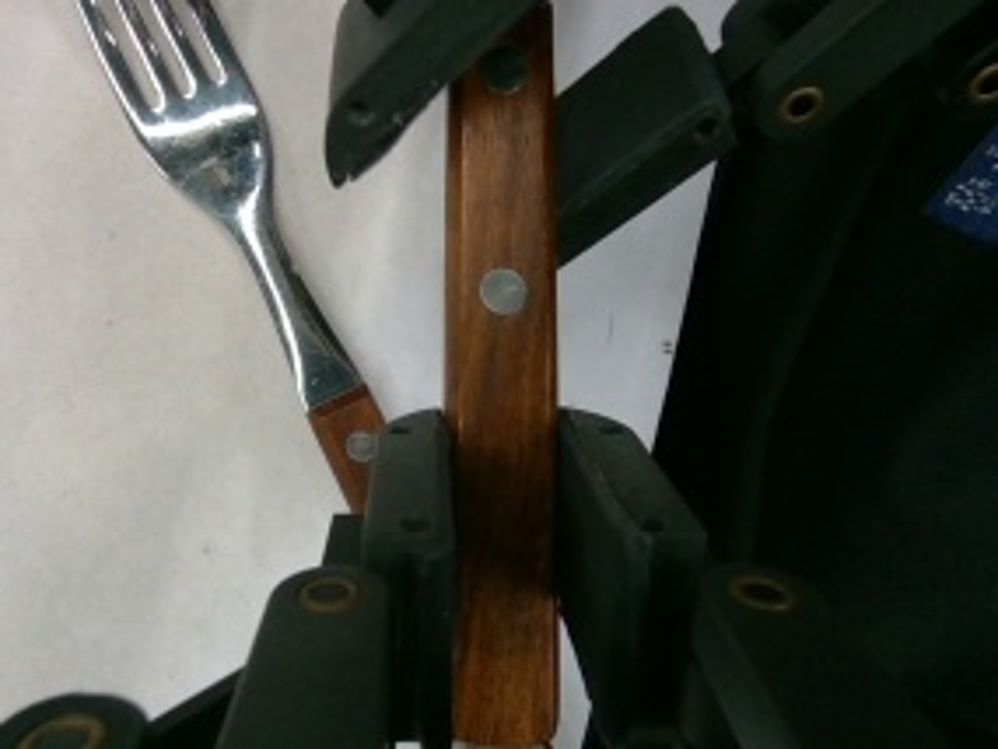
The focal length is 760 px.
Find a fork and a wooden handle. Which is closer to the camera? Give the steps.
Fork: at (197, 120), depth ≈ 14.8 cm
Wooden handle: at (502, 169), depth ≈ 8.4 cm
Depths: 8.4 < 14.8
Closer: wooden handle
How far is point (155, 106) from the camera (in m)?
0.146
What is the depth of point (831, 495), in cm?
21.9
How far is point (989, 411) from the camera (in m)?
0.204
